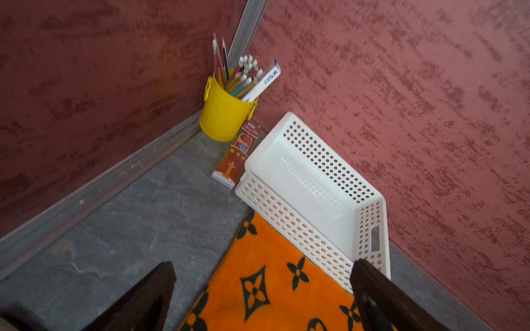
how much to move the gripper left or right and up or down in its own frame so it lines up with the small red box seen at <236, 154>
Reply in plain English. The in-plane displacement from the gripper axis to the small red box seen at <236, 154> amounts to 5.9 cm left and 7.9 cm down.
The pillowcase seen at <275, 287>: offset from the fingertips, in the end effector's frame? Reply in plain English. The fingertips will meet the pillowcase seen at <275, 287> after a gripper-frame move of 2.1 cm right, 23.1 cm down and 13.2 cm forward.
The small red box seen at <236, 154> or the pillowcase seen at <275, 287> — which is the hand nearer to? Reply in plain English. The jaws are nearer to one of the small red box seen at <236, 154> and the pillowcase seen at <275, 287>, namely the pillowcase.
